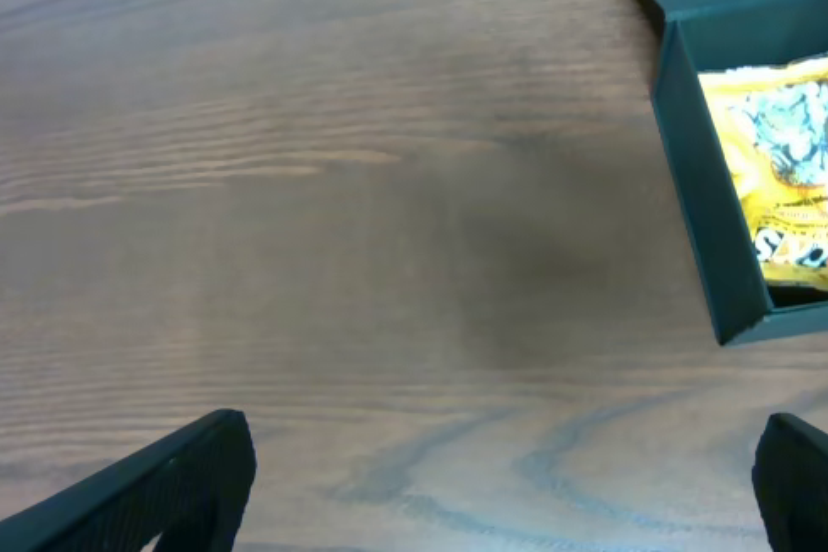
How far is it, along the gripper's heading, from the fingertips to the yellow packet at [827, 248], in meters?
0.204 meters

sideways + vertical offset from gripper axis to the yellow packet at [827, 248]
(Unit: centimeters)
right by 18.4 centimeters, down by 6.2 centimeters

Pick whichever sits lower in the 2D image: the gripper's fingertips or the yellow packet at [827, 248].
the gripper's fingertips

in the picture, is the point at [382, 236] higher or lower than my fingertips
higher

